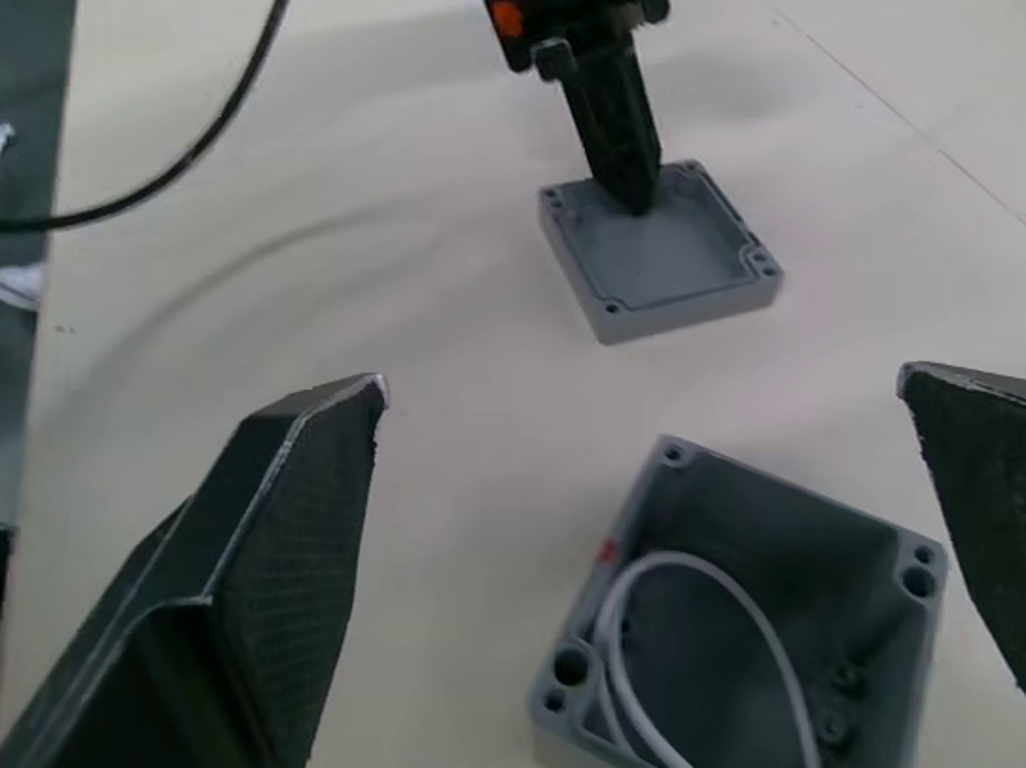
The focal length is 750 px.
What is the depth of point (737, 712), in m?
0.181
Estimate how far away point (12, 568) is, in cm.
20.5
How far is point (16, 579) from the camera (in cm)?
20.2
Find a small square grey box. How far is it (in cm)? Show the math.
Pixel: (678, 265)
Endpoints: (564, 270), (744, 226)
Size in the image = sqrt((744 - 564)^2 + (270 - 226)^2) = 185 px
Physical size: about 7.1 cm
Depth = focal length * physical size / size in the image = 750 * 7.1 / 185 = 28.8 cm
